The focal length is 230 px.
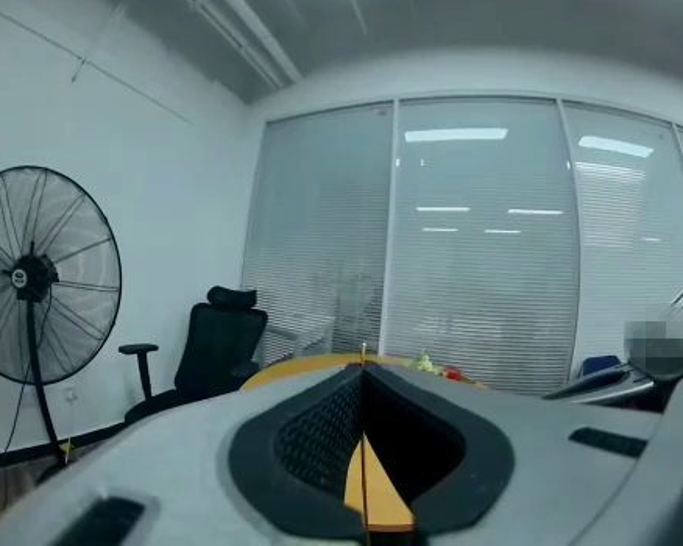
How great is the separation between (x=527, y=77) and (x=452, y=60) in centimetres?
52.5

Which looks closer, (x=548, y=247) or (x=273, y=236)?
(x=548, y=247)

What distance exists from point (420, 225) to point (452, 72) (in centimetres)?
110.8

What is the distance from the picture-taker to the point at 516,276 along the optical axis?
1.050m

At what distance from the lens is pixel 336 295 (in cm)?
143.7

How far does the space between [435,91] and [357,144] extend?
2.063ft

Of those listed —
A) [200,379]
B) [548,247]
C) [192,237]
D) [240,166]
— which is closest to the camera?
[548,247]

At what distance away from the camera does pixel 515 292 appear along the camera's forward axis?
1.052 metres

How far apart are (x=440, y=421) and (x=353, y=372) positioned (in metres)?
0.045

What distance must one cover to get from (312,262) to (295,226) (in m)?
0.281

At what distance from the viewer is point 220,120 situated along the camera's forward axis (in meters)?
1.538

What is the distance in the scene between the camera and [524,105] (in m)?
0.991

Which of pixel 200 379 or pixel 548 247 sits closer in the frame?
pixel 548 247

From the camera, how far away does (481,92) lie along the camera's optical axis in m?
1.069

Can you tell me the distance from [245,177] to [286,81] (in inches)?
35.90

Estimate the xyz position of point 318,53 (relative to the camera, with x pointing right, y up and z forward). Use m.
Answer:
(-0.218, 1.880, 1.532)

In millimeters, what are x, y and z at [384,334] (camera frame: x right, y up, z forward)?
(238, -349, 1303)

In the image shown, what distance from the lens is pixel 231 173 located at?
1733 mm

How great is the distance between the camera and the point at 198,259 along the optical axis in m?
1.540

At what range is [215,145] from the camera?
5.070 ft

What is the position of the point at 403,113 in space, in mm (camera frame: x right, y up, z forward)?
(396, 1032, 1289)

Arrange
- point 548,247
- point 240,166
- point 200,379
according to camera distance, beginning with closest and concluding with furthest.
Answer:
point 548,247 → point 200,379 → point 240,166

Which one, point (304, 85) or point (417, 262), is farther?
point (304, 85)
